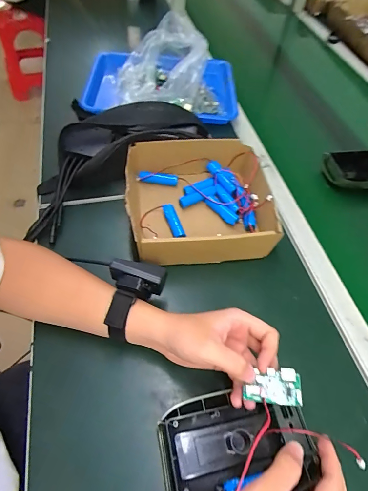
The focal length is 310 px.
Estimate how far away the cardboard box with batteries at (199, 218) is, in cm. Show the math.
Opposite edges: (125, 206), (276, 207)
Physical size ≈ 24.5 cm
Size in the image = √((276 − 125)² + (207 − 206)²) = 151 px
Distance from the camera = focal length × physical size / size in the image = 310 × 24.5 / 151 = 50.3 cm
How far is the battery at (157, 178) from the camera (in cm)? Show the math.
Opposite edges: (137, 176), (178, 181)
Physical size ≈ 7.3 cm
Size in the image = √((178 − 137)² + (181 − 176)²) = 41 px
Distance from the camera = focal length × physical size / size in the image = 310 × 7.3 / 41 = 55.2 cm
